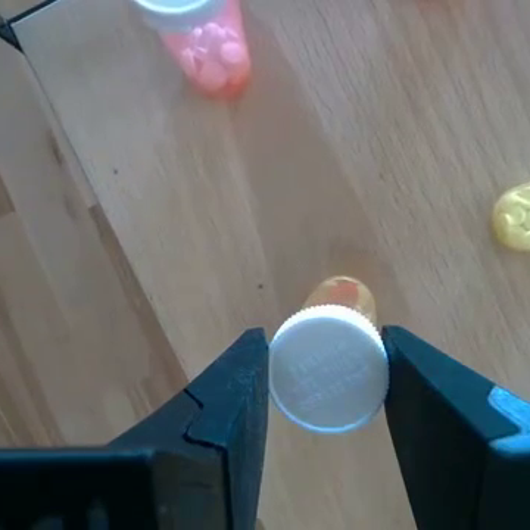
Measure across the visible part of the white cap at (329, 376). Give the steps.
Actual span ≈ 2.7 cm
Edges: (329, 305), (329, 432)
Span in the image = 432 - 305 = 127 px
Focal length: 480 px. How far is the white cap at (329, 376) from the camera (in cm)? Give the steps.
Depth = focal length * actual span / span in the image = 480 * 2.7 / 127 = 10.2 cm
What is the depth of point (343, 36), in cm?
16.3
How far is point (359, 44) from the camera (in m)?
0.163
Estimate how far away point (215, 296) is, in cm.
16.4
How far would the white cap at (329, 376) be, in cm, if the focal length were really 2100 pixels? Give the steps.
Depth = focal length * actual span / span in the image = 2100 * 2.7 / 127 = 44.6 cm
